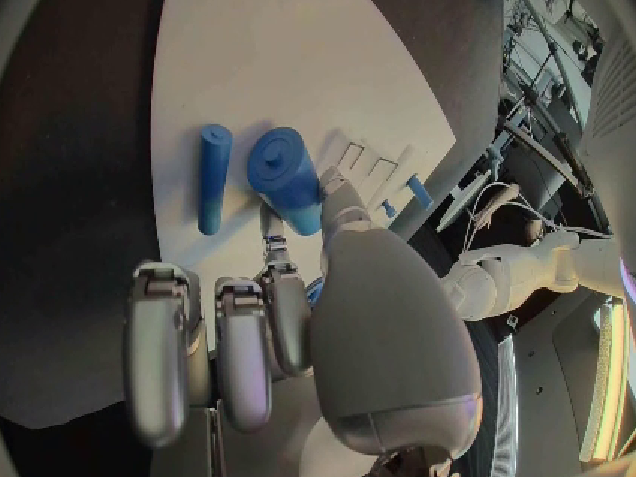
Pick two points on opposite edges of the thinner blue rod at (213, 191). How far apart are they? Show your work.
Actual span ≈ 4.9 cm
Edges: (211, 234), (217, 125)
Span in pixels = √((217 − 211)² + (234 − 125)²) = 109 px
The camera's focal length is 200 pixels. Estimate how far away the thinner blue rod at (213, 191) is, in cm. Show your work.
Distance = focal length × actual span ÷ span in pixels = 200 × 4.9 ÷ 109 = 9.0 cm
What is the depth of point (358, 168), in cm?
15.0
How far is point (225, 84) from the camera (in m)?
0.070
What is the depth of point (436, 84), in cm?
14.8
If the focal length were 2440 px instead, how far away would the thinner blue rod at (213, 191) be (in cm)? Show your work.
Distance = focal length × actual span ÷ span in pixels = 2440 × 4.9 ÷ 109 = 109.7 cm
